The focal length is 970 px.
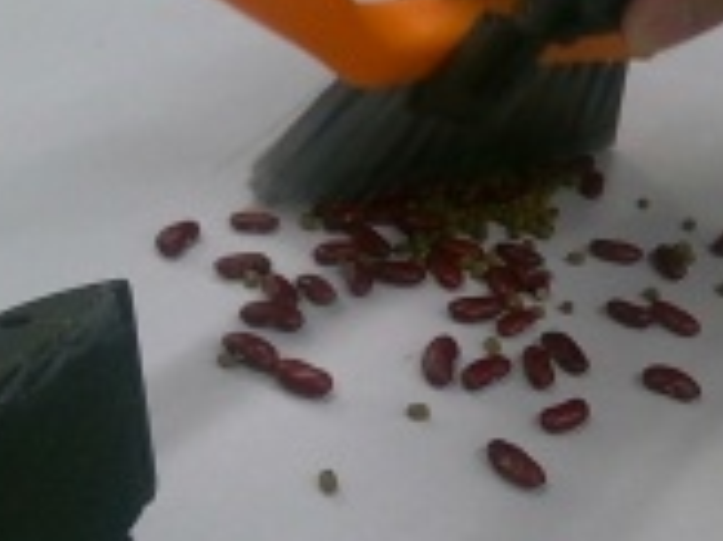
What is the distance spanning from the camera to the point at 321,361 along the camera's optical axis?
0.263m

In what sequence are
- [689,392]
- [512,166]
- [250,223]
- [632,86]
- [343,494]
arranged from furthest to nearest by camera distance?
[632,86]
[512,166]
[250,223]
[689,392]
[343,494]

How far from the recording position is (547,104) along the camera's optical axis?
326mm

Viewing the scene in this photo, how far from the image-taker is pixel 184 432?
238 millimetres

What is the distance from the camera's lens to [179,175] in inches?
12.97

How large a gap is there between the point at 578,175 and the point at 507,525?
16.6 centimetres

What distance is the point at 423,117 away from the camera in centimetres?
28.4

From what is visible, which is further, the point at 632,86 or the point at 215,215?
the point at 632,86

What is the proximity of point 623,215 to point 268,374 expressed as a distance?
14.7 cm

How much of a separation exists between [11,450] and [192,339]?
19.4cm

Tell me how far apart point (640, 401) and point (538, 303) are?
47 mm

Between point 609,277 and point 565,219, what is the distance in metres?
0.034

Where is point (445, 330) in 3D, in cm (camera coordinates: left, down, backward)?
(-2.5, 1.7, -27.7)

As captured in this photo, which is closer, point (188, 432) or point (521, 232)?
point (188, 432)

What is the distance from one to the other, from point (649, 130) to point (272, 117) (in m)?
0.152

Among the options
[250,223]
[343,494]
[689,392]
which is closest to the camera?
[343,494]

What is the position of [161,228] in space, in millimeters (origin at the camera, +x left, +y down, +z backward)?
(58, -13, -305)

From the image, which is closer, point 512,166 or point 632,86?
point 512,166

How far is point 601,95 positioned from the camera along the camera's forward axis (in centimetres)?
34.0

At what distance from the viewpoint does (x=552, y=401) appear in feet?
0.839

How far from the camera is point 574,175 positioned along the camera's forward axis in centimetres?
34.9

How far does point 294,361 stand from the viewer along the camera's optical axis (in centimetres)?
25.6

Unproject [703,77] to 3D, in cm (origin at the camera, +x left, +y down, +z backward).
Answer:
(-16.2, -9.2, -43.8)
